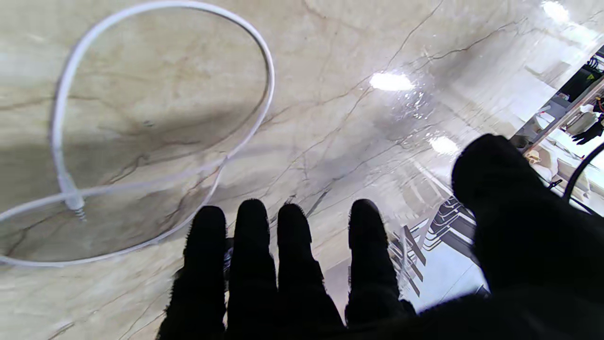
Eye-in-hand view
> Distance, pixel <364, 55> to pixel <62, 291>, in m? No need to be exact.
0.25 meters.
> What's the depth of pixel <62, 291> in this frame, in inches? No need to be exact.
6 inches.
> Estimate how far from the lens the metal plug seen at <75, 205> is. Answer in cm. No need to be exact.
13 centimeters.
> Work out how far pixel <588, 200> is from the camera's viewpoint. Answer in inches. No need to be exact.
60 inches.
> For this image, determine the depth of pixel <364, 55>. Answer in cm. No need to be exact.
17 centimeters.
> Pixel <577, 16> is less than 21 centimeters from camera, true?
No.
